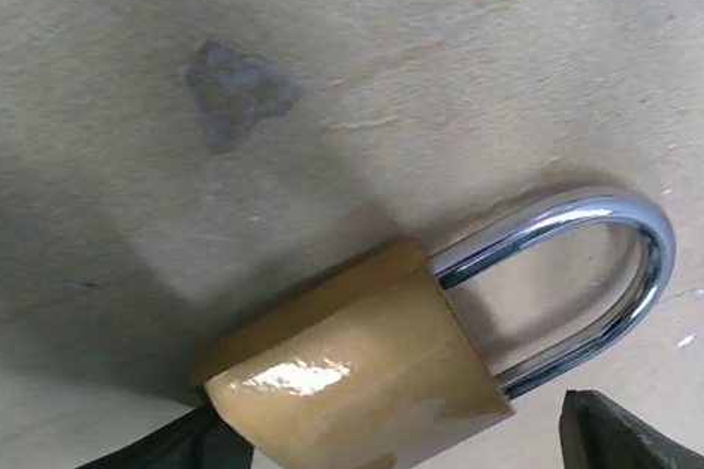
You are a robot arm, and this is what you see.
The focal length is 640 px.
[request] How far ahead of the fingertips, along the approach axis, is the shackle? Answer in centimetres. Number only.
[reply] 2.3
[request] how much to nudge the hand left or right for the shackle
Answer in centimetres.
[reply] right: 3.8
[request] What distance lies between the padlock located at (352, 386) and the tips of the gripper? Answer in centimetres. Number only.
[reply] 2.3
